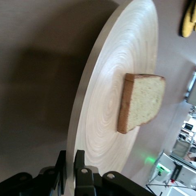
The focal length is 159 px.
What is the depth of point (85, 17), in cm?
18.9
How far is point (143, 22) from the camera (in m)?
0.216
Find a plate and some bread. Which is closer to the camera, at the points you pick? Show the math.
Plate: pixel (105, 122), depth ≈ 25.4 cm
Bread: pixel (142, 102), depth ≈ 29.5 cm
Depths: 25.4 < 29.5
Answer: plate
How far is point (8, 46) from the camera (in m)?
0.137
